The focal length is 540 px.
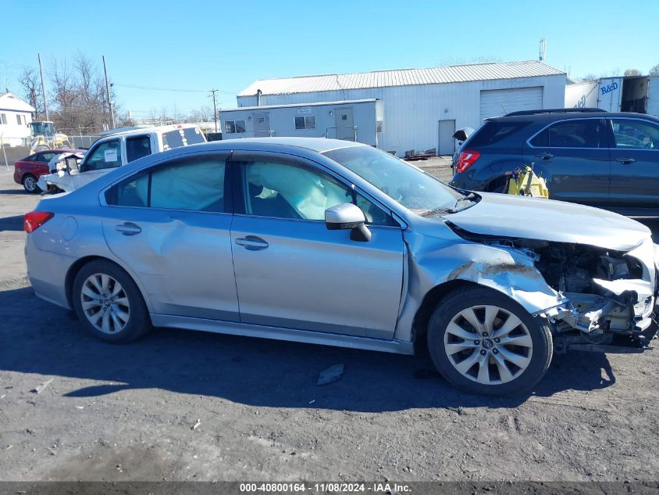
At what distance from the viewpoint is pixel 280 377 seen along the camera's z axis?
13.2ft

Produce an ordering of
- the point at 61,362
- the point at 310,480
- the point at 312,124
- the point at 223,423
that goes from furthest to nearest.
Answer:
the point at 312,124
the point at 61,362
the point at 223,423
the point at 310,480

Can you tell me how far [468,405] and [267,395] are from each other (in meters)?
1.37

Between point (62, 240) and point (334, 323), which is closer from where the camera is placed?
point (334, 323)

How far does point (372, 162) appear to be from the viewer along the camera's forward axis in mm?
4485

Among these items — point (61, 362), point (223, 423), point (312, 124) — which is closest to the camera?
point (223, 423)

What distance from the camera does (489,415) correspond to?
3.42m

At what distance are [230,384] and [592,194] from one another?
6.26 meters

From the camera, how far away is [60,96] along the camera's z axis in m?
63.9

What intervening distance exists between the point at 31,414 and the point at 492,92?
34469 mm

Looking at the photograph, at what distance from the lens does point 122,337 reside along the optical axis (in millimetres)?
4671

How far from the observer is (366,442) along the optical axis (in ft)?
10.4

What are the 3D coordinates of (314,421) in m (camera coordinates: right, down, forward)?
(-0.10, 1.10, 3.42)

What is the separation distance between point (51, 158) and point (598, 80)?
101ft

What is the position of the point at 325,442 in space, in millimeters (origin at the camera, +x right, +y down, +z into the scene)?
(-21, 1150, 3184)

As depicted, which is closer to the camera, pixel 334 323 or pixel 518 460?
pixel 518 460

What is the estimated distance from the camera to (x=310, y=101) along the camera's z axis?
35.4 meters

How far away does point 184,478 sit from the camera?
289 cm

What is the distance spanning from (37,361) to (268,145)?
8.61 ft

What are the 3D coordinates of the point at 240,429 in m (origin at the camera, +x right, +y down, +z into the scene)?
(-0.56, 1.13, 3.34)

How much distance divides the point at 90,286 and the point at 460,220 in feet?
10.5

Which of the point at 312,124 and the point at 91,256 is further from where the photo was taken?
the point at 312,124

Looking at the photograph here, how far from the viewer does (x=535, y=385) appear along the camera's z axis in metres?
3.70
